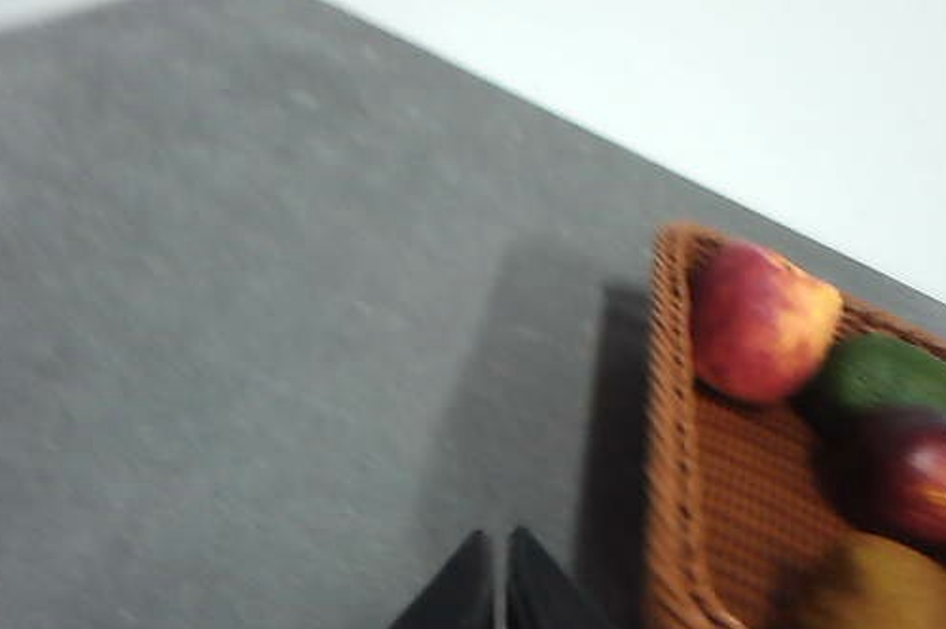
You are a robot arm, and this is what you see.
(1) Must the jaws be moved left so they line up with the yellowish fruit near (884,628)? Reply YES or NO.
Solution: NO.
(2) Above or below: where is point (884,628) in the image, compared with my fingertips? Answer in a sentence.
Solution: In the image, point (884,628) is below the fingertips.
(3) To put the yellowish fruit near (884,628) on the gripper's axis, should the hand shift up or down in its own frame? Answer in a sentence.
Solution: You'd move down.
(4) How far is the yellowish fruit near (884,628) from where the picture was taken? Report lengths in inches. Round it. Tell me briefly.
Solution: 10 inches or so.
